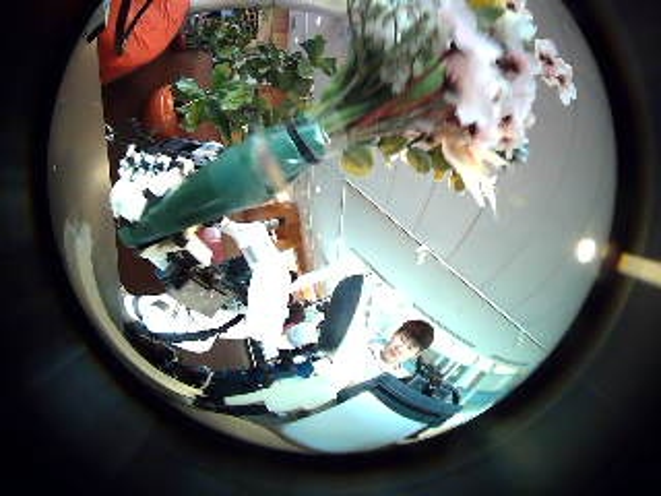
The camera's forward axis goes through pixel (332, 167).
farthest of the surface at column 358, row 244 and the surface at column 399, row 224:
the surface at column 358, row 244
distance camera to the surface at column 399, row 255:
7.0 ft
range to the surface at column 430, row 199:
5.2 ft
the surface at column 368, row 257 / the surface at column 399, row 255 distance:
3.1 ft
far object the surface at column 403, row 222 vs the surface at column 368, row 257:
the surface at column 368, row 257
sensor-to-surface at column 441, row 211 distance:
4.8 ft
